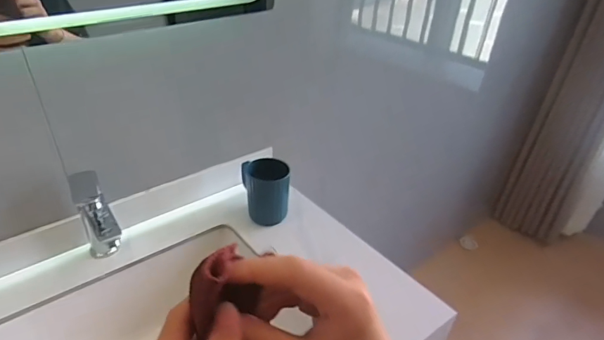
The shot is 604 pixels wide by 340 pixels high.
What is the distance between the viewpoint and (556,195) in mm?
1983

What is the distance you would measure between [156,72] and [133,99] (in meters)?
0.077

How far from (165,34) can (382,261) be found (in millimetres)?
637

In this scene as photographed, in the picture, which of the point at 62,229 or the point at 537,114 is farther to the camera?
the point at 537,114

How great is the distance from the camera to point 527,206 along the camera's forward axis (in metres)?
2.081

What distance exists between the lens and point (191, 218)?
30.91 inches

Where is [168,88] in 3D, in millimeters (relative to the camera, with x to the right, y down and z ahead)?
(-299, -181, 883)

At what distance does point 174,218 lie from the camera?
776 millimetres

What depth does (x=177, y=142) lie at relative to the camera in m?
0.916

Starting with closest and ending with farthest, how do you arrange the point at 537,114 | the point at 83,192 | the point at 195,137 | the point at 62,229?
1. the point at 83,192
2. the point at 62,229
3. the point at 195,137
4. the point at 537,114

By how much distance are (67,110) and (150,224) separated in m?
0.311

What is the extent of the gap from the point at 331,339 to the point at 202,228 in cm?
59.3

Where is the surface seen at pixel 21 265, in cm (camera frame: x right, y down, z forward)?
(-48.9, 16.6, 65.6)

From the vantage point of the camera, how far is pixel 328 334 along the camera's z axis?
0.230 m

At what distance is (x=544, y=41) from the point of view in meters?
1.727

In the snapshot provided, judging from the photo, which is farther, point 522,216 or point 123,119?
point 522,216

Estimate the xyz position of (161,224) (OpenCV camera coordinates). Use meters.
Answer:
(-0.275, 0.106, 0.762)

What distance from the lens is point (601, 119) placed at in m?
1.652

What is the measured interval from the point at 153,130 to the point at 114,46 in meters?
0.192

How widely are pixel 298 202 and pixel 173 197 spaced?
0.884ft

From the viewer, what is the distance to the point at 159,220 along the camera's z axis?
768 millimetres

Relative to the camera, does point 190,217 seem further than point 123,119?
No

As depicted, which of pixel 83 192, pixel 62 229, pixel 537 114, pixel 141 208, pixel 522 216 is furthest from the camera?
pixel 522 216
